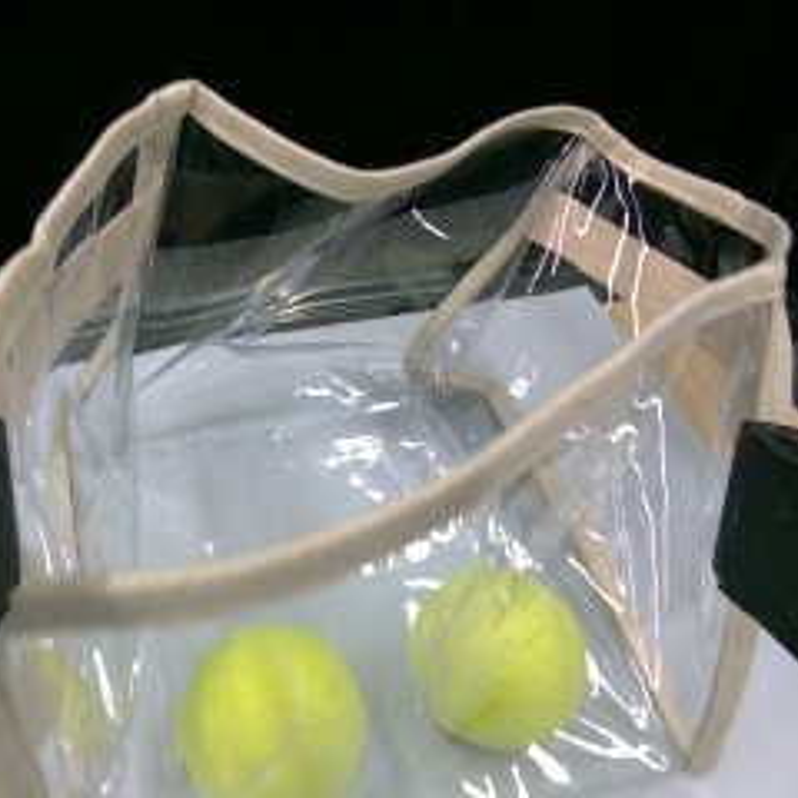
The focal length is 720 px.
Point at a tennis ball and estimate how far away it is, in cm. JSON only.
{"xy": [493, 636], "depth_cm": 27.0}
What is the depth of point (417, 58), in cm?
115.0
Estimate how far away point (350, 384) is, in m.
0.40
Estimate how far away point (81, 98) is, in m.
1.08
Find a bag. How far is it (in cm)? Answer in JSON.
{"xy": [350, 384], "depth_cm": 40.3}
